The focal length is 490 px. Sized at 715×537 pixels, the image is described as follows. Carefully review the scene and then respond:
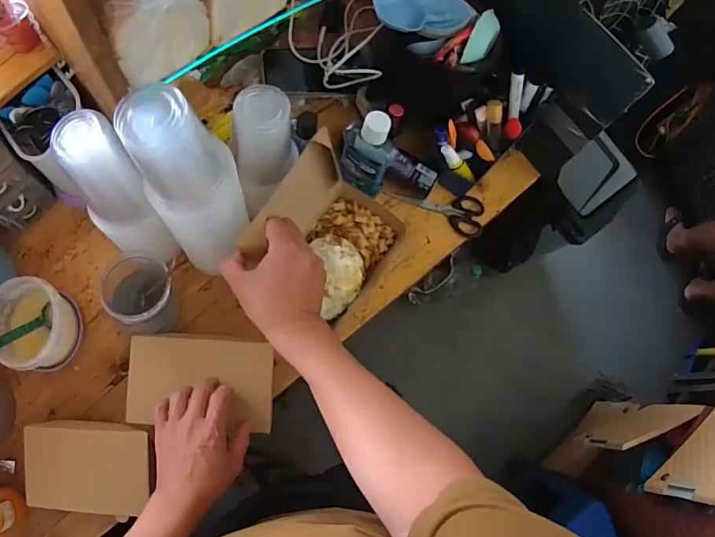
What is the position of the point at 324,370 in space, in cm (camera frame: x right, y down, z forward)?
(-3.0, 9.6, 45.1)

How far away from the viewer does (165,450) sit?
1.523 ft

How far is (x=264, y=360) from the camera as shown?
0.58 m

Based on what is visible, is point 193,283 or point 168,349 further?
point 193,283

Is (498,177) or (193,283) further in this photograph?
(498,177)

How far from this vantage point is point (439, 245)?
712 millimetres

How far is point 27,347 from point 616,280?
1867 millimetres

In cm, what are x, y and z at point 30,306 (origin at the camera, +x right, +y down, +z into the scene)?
(-43.9, 3.5, 55.2)

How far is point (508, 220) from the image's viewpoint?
1.03m

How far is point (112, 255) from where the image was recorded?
627 mm

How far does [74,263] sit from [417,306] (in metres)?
1.01

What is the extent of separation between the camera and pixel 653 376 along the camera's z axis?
1.62m

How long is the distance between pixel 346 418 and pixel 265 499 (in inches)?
9.64

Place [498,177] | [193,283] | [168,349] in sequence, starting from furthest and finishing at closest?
[498,177]
[193,283]
[168,349]

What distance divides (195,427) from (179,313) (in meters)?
0.19

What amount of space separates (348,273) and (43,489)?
499 mm

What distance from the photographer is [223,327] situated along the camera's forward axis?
0.62 metres

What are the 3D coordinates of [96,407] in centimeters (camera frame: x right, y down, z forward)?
(-35.7, 18.2, 57.9)

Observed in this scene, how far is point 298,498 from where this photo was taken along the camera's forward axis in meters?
0.57

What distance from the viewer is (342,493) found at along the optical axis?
56.9 centimetres

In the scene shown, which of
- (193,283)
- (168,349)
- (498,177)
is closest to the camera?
(168,349)

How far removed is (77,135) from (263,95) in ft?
0.61
